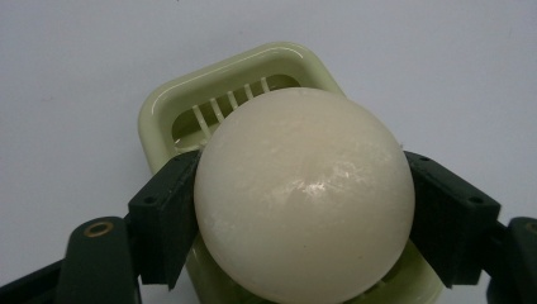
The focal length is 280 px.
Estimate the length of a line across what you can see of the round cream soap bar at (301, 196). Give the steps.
True size ≈ 6.0 cm
Endpoints: (195, 196), (413, 196)
Size in pixels = 413 - 195 = 218 px
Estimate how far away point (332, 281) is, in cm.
6.7
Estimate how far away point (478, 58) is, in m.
0.17
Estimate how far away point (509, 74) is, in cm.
16.3
